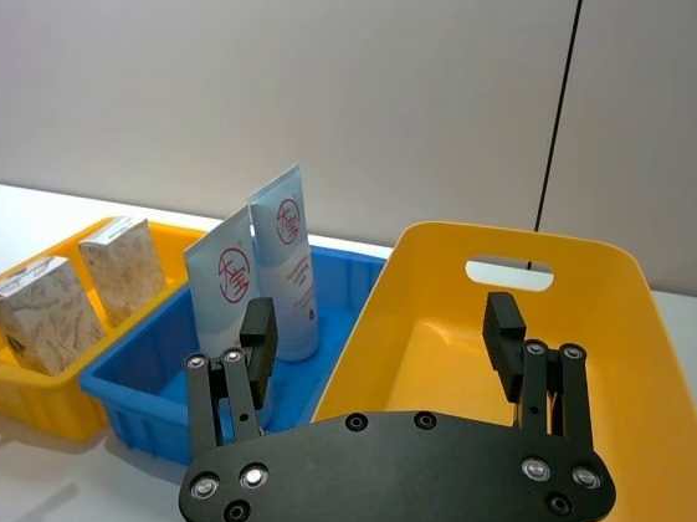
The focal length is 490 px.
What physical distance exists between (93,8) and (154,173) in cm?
21.9

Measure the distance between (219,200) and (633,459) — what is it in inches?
23.08

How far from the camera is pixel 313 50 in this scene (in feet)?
1.785

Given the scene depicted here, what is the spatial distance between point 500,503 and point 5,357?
0.509m

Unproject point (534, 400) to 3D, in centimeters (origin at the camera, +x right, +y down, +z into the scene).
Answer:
(5.4, 4.1, 14.0)

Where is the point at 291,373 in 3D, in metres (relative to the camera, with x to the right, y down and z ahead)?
(-0.052, 0.103, 0.452)

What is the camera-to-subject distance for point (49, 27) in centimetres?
64.0

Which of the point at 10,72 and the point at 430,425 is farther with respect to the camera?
the point at 10,72

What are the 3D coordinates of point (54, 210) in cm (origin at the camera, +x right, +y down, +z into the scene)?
(-44.4, -7.6, 74.1)

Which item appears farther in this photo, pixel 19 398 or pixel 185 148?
pixel 185 148

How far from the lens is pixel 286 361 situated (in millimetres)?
461

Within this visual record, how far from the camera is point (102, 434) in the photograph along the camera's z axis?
39.7 cm

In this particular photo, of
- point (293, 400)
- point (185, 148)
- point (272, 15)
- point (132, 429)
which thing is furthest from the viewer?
point (185, 148)

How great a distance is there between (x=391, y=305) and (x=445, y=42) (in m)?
0.278

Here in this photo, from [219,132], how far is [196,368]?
1.783 feet

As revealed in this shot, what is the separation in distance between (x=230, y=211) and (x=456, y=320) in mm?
377

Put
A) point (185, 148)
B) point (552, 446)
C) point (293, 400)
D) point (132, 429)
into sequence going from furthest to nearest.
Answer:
point (185, 148)
point (293, 400)
point (132, 429)
point (552, 446)

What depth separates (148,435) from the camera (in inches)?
14.12

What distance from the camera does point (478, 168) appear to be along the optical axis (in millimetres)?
553

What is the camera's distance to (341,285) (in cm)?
51.4

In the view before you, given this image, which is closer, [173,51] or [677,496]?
[677,496]

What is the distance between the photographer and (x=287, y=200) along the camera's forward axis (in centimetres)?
39.2

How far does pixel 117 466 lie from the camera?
1.225 feet
